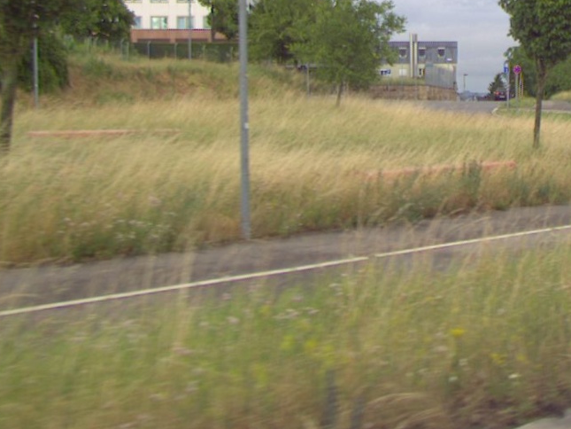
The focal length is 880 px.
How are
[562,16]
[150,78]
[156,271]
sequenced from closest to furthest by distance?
[156,271] → [562,16] → [150,78]

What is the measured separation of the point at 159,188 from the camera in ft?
38.7

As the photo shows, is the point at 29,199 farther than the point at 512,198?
No

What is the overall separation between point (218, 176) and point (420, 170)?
3.78 m

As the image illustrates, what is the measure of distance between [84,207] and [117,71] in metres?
36.2

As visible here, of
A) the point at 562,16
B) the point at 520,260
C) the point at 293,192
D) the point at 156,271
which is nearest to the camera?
the point at 520,260

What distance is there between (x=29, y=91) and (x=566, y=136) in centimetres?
2427

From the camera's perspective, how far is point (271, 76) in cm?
5943

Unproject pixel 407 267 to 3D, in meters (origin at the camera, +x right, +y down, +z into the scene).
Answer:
(1.12, 0.46, 8.00)

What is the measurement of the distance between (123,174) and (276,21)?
173 feet

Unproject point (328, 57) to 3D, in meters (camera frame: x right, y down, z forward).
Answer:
(1.89, -6.46, 37.25)

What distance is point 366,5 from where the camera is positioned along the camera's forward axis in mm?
37337

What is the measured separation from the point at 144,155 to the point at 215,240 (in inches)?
147

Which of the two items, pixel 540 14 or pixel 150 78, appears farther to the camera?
pixel 150 78

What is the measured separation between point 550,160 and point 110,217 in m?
10.4

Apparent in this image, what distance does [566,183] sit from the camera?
15.4 metres

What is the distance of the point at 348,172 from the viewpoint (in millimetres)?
12437

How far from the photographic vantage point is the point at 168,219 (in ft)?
35.3

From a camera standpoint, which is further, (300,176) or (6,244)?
(300,176)

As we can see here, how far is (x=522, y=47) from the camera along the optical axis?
21.2 metres

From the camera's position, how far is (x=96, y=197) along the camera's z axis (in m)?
11.1

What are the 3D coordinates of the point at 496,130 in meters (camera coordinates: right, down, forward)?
(6.22, -2.34, 25.30)

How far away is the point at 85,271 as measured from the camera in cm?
938
